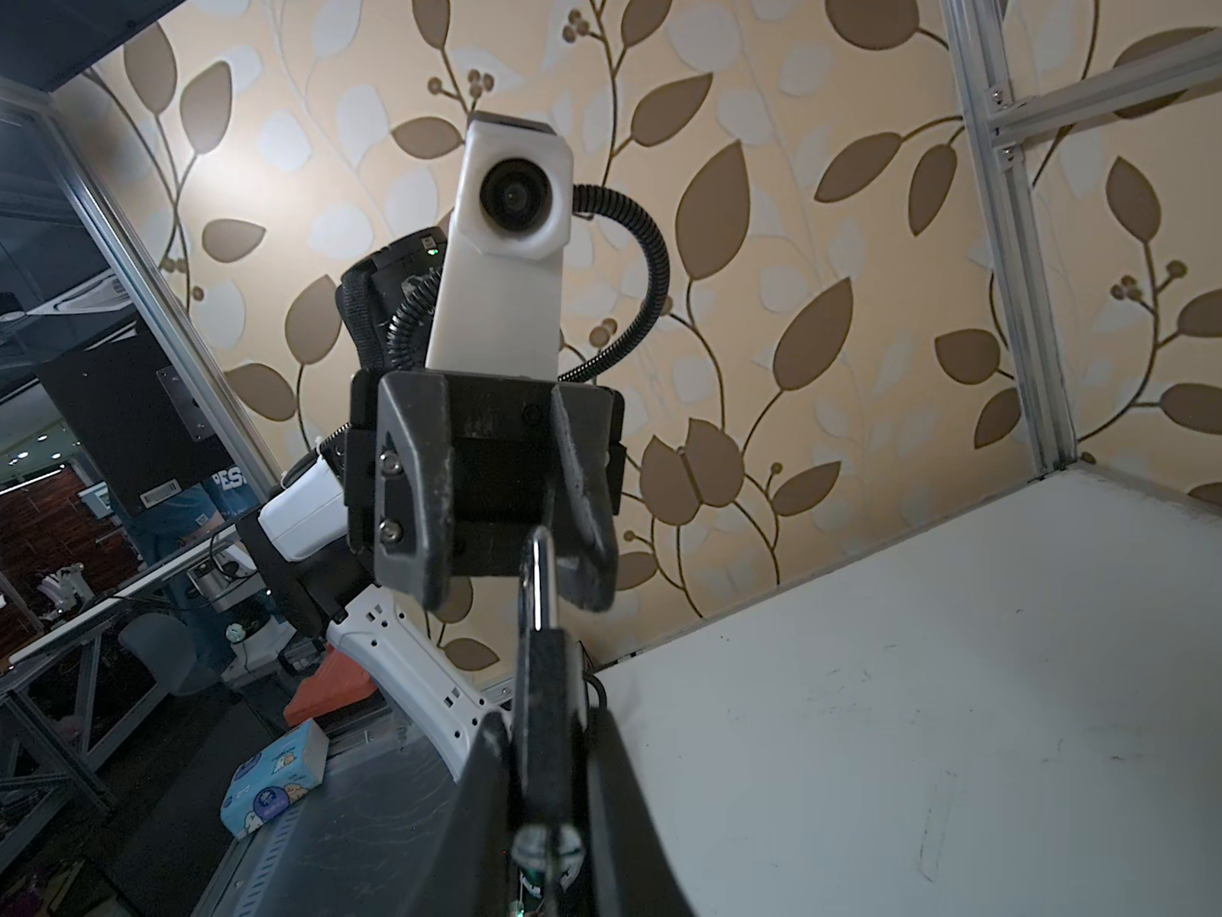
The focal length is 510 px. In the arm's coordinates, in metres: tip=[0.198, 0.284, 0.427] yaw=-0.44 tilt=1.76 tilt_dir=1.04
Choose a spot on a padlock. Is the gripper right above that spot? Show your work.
Padlock: at (544, 667)
Spot straight below the gripper: (544, 739)
Error right in the image ≈ 0.005 m
Error up in the image ≈ 0.000 m
Image right, in the arm's axes = (cos(yaw), sin(yaw)) = (cos(-0.44), sin(-0.44)) = (0.905, -0.426)
Image up, in the arm's axes = (-sin(yaw), cos(yaw)) = (0.426, 0.905)
Move = error right * image right + error up * image up = 0.005 * (0.905, -0.426) + 0.000 * (0.426, 0.905) = (0.005, -0.002) m
New position = tip + move = (0.198, 0.284) + (0.005, -0.002) = (0.203, 0.282) m
Distance to move = sqrt(0.005^2 + (-0.002)^2) = 0.005 m
Lined up (within 0.02 m)? 0.005 < 0.02, so yes
